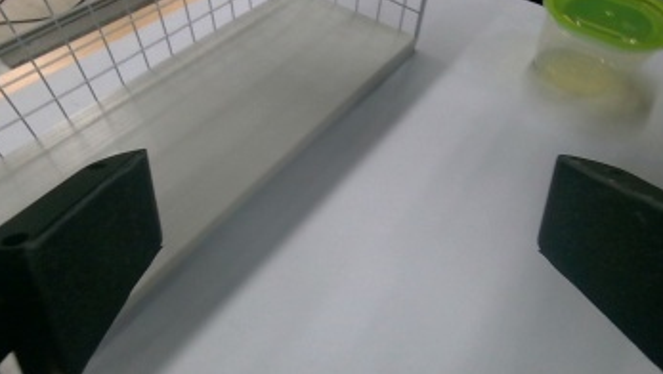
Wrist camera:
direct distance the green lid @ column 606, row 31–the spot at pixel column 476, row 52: 10.7 centimetres.
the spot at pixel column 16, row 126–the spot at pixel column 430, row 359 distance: 33.5 centimetres.
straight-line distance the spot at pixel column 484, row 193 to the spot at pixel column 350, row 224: 10.1 centimetres.
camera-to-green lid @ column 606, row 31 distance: 33.0 centimetres.
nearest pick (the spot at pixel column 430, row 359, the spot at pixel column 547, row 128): The spot at pixel column 430, row 359.
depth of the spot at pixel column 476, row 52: 40.4 centimetres.
